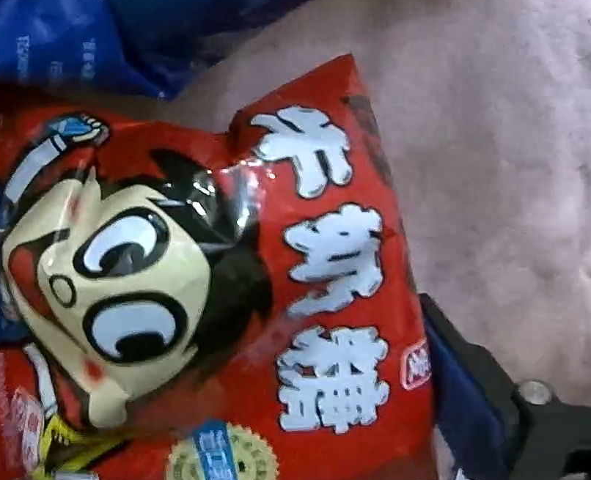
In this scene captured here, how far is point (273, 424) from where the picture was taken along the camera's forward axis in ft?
0.249

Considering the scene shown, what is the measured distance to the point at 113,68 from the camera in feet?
0.217

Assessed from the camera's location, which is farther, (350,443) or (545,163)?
(545,163)

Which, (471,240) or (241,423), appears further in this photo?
(471,240)

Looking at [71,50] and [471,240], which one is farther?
[471,240]

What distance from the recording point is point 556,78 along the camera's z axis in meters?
0.133

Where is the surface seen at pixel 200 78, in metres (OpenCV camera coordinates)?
(-0.022, -0.038, 0.100)

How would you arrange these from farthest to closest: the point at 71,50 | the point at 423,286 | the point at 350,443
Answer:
the point at 423,286, the point at 350,443, the point at 71,50

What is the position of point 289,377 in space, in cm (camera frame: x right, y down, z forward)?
(0.0, 2.4, 7.7)

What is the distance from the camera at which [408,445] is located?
83 millimetres

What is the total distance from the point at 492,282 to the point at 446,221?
23mm

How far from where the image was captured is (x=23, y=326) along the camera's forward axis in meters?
0.061

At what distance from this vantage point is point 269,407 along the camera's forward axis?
76 millimetres

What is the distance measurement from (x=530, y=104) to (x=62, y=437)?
0.497ft

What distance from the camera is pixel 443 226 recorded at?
0.116 m

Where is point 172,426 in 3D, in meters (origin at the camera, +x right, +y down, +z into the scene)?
(-0.019, 0.033, 0.071)

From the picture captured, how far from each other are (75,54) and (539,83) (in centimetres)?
13.9

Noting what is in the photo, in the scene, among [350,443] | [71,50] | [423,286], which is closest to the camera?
[71,50]

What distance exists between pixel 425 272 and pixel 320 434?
5.2 cm

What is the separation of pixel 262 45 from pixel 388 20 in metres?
0.040

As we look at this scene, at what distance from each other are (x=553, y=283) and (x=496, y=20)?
86 millimetres

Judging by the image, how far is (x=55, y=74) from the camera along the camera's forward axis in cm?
6.2

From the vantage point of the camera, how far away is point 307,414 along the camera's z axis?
0.078 m
